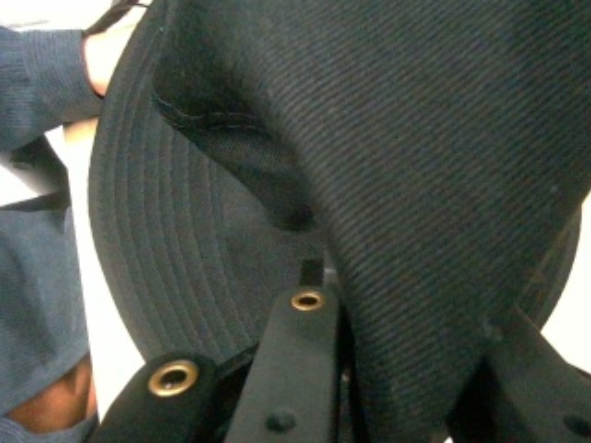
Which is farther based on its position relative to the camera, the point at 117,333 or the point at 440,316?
the point at 117,333

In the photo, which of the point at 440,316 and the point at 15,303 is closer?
the point at 440,316

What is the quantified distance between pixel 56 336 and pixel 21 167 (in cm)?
28.3

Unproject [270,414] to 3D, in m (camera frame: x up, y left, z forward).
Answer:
(-0.026, 0.003, 0.054)

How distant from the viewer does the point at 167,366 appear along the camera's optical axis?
0.215 feet

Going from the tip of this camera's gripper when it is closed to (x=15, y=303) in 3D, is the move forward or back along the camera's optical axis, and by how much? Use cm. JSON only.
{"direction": "forward", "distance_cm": 27.4}

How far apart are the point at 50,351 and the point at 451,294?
1.366 feet

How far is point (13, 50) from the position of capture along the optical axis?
356mm

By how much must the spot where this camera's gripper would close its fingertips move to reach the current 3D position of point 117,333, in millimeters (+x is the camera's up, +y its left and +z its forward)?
(-92, 175, 256)

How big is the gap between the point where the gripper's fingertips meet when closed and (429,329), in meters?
0.06

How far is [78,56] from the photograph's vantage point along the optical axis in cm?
35.9

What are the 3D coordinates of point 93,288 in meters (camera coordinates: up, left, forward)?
(-0.061, 0.183, 0.382)

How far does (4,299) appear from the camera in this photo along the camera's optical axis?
1.248ft

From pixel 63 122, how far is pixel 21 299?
0.17 m

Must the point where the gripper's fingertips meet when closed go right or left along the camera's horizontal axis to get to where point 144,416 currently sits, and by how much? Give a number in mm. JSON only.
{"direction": "left", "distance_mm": 39}

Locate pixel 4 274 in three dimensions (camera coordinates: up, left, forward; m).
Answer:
(-0.049, 0.269, 0.397)

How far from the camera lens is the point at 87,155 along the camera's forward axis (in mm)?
426

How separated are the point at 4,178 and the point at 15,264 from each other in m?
0.28

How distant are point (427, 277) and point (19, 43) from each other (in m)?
0.42

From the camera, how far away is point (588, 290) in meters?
0.35

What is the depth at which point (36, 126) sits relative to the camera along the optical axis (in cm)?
39.7

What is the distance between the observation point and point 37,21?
516 millimetres

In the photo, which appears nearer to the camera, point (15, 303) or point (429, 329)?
point (429, 329)

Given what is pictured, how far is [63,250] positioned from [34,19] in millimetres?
305

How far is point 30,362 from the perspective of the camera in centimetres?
36.3
